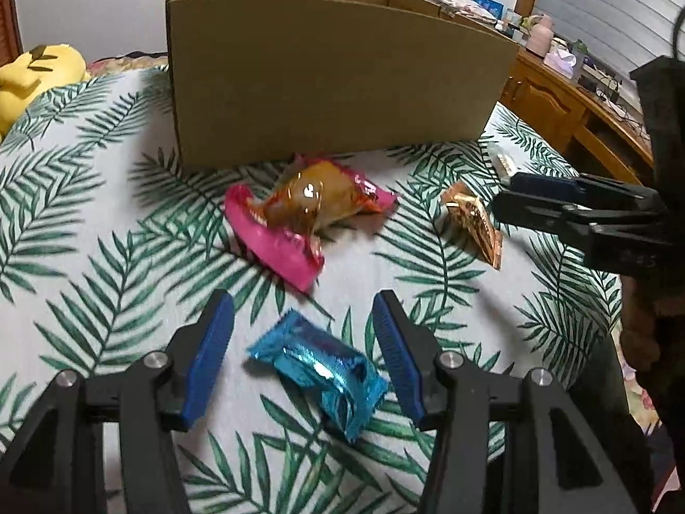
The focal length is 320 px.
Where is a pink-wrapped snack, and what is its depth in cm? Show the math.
Location: (323, 193)
Endpoints: (253, 253), (342, 165)
Size in the image = √((342 − 253)² + (253 − 165)²) = 125 px
Physical size ≈ 7.4 cm
Distance from the camera = focal length × physical size / size in the image = 320 × 7.4 / 125 = 18.9 cm
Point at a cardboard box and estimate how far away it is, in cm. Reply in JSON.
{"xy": [282, 63], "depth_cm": 17.9}
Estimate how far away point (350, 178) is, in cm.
19.0
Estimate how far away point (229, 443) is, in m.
0.106
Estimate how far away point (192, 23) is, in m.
0.141
